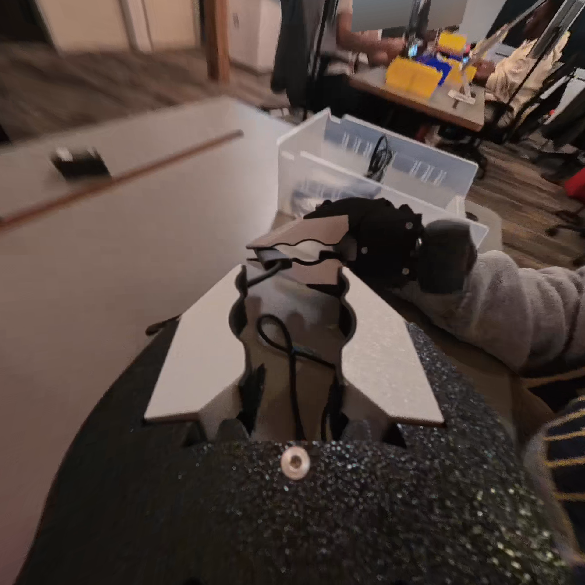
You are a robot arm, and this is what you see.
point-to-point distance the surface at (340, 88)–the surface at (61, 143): 1771mm
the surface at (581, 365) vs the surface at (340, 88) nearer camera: The surface at (581, 365)
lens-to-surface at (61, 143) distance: 407mm
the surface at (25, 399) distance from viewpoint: 191mm
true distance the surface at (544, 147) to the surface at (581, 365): 5523mm
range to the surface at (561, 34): 1735mm
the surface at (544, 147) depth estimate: 3777mm
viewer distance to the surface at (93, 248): 290mm
